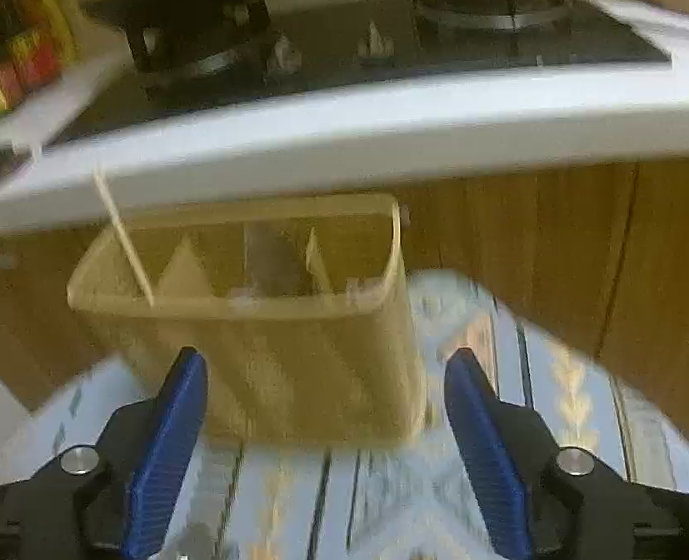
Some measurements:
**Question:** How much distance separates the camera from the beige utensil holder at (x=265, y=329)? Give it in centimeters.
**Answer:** The beige utensil holder at (x=265, y=329) appears at a camera distance of 23.9 cm.

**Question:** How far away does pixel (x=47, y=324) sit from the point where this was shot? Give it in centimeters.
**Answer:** From the viewpoint of this photo, pixel (x=47, y=324) is 64.4 cm away.

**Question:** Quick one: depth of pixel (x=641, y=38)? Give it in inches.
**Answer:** From where the picture was taken, pixel (x=641, y=38) is about 18.1 in away.

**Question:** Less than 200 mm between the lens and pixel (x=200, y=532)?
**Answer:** nope

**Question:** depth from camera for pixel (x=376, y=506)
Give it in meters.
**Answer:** The depth of pixel (x=376, y=506) is 0.293 m.

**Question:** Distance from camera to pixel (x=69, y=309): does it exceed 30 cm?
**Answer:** yep

